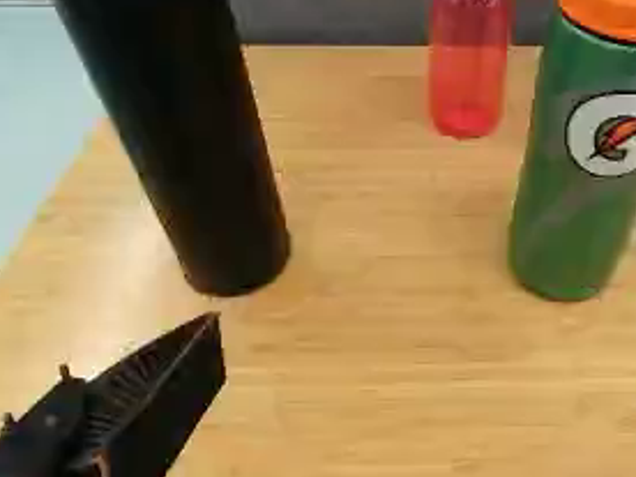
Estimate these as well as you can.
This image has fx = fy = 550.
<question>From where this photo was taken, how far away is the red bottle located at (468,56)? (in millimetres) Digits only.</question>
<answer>422</answer>
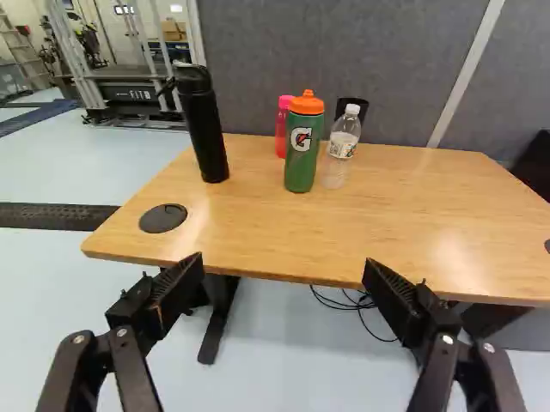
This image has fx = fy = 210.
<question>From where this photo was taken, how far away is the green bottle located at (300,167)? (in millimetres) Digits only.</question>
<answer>461</answer>
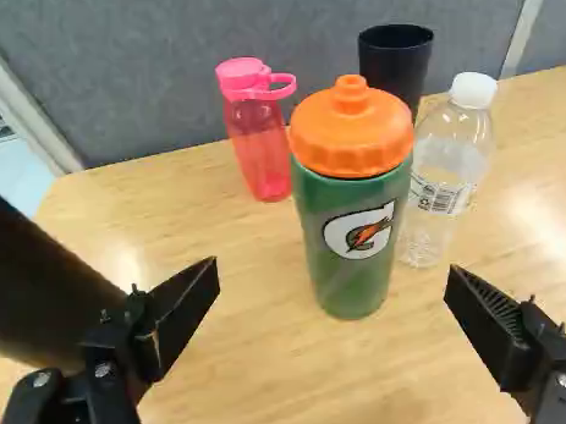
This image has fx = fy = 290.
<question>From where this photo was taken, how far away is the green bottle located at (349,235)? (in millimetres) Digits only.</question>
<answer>173</answer>
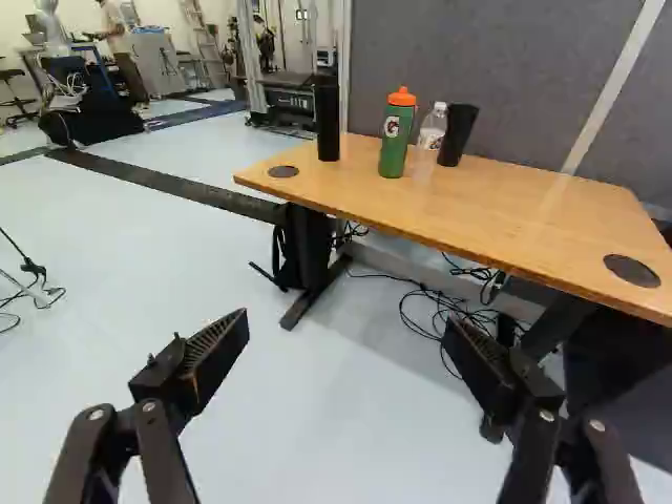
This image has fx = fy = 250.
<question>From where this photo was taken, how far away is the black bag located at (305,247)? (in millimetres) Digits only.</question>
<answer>1032</answer>
